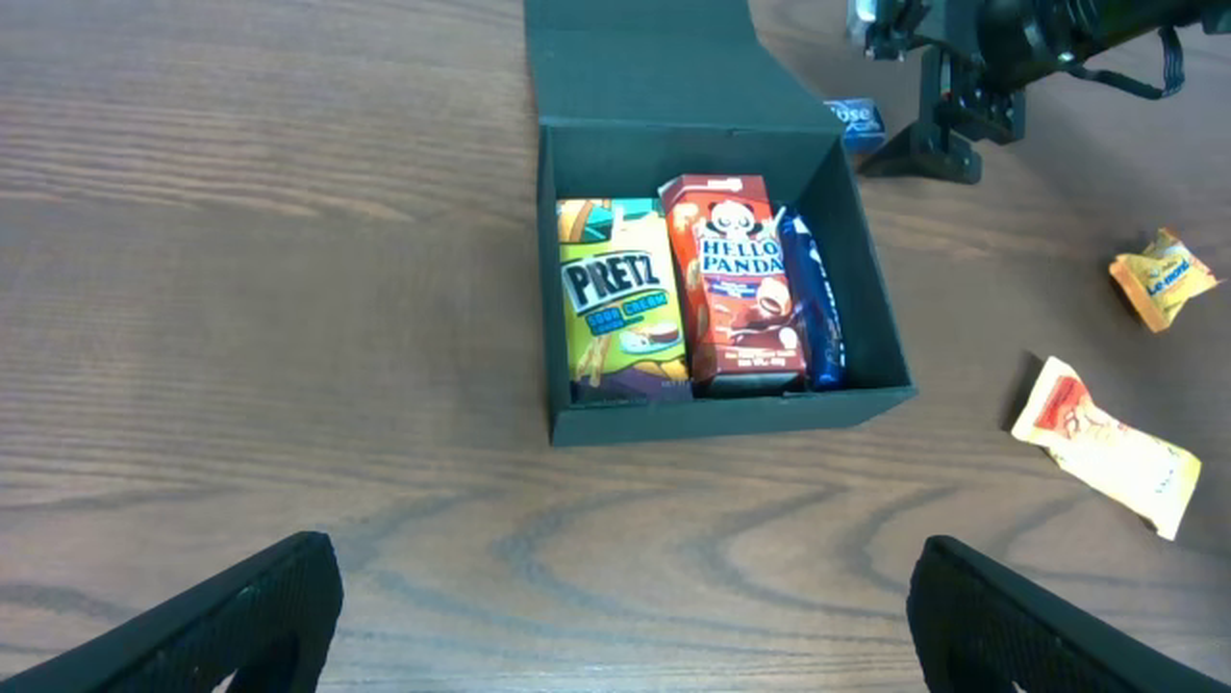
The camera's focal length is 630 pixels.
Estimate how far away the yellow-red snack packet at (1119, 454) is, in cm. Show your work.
Real span ≈ 12.2 cm
Edge pixels: (1031, 394), (1187, 500)
Span in the image = √((1187 − 1031)² + (500 − 394)²) = 189 px
Depth = focal length × real span / span in the image = 630 × 12.2 / 189 = 40.7 cm
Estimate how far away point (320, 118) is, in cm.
44.6
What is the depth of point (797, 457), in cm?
40.4
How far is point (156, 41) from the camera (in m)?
0.450
